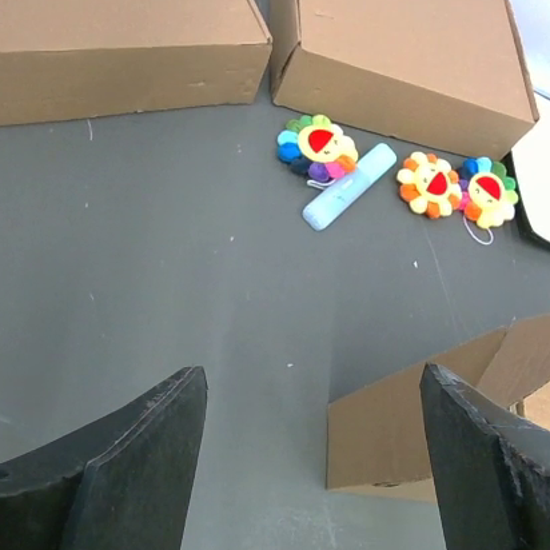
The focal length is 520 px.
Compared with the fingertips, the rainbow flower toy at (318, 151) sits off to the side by 0.4 centimeters right.
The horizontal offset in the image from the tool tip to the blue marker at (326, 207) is 1.1 centimeters right.
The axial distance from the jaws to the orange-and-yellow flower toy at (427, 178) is 32.4 centimeters.
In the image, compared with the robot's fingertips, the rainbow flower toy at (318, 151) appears higher.
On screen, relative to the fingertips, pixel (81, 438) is lower.
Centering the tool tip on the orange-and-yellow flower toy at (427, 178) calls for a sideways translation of 10.6 centimeters right.
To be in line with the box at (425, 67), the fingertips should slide 10.1 centimeters right.
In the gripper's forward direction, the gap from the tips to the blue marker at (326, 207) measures 26.1 centimeters.
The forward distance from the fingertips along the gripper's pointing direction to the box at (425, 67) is 39.2 centimeters.
